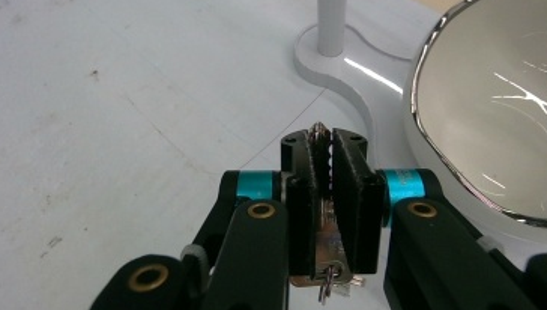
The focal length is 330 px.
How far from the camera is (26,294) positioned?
0.215 meters

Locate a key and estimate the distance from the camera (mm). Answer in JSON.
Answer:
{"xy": [319, 140], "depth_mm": 117}

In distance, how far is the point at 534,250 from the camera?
17.9 centimetres

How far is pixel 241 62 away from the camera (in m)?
0.276

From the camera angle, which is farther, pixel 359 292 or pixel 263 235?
pixel 359 292

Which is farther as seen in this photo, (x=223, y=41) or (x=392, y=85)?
(x=223, y=41)

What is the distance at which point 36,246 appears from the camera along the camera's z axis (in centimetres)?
22.7

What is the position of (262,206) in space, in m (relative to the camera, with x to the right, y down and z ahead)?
(-0.002, 0.011, 0.073)

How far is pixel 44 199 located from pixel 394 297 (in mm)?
256

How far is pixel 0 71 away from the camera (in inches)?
12.04

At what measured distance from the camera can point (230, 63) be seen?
277mm

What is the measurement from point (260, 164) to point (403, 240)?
6.81 inches

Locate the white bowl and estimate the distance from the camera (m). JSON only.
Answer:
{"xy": [516, 107], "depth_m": 0.201}

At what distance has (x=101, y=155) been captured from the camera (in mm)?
253

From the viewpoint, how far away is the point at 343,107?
24.7 cm

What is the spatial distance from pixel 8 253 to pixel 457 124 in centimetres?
31.0

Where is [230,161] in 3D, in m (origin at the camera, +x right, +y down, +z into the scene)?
(-0.031, 0.005, 0.238)

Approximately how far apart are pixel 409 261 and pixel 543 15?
18.1 cm

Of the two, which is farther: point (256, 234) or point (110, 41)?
point (110, 41)
